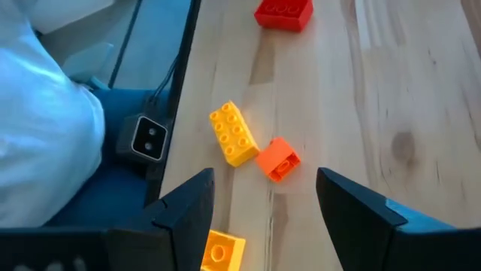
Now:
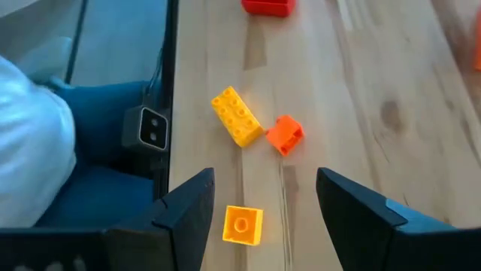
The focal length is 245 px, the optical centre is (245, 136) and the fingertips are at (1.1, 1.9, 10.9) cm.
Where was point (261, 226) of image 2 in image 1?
[241, 257]
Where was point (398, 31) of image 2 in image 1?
[424, 52]
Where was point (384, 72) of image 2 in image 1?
[402, 98]
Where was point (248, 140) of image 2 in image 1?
[241, 160]
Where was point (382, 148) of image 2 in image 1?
[388, 187]
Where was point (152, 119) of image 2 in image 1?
[151, 128]
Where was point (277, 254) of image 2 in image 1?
out of view
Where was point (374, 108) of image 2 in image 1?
[385, 137]
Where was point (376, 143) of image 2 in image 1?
[383, 180]
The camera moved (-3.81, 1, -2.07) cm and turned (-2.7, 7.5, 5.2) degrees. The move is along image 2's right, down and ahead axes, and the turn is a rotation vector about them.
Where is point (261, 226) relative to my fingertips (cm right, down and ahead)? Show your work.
Match in image 1: (241, 257)
Lens distortion: small
Corrected for the turn = (241, 257) rotated by (2.7, -7.5, -5.2) degrees = (220, 245)
Parallax in x = 220 - 261 = -41 px
Pixels from centre = 220 - 245 = -25 px
Depth = (focal length * move right - pixels from centre * move ahead) / parallax = (245 * (-3.81) - (-25) * (-2.07)) / (-41) = (-933.45 - 51.75) / (-41) = -985.2 / (-41) = 24.0 cm
Right of the camera = (x - centre x) * depth / focal length = (261 - 245) * 24.0 / 245 = 1.6 cm
Down from the camera = (y - centre y) * depth / focal length = (226 - 136) * 24.0 / 245 = 8.8 cm
Offset = (right, down, depth) - fingertips = (1.6, 8.8, 24.0) - (1.1, 1.9, 10.9) = (0.5, 6.9, 13.1) cm
Between the fingers? no
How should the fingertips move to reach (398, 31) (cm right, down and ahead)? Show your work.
Match in image 1: (424, 52)
Lens distortion: small
Corrected for the turn = (424, 52) rotated by (2.7, -7.5, -5.2) degrees = (373, 32)
Parallax in x = 373 - 398 = -25 px
Pixels from centre = 373 - 245 = 128 px
Depth = (focal length * move right - pixels from centre * move ahead) / parallax = (245 * (-3.81) - 128 * (-2.07)) / (-25) = (-933.45 - (-264.96)) / (-25) = -668.49 / (-25) = 26.7 cm
Right of the camera: about 17.0 cm
Down from the camera: about -11.5 cm
Offset = (right, down, depth) - fingertips = (17.0, -11.5, 26.7) - (1.1, 1.9, 10.9) = (15.9, -13.4, 15.8) cm
Between the fingers? no
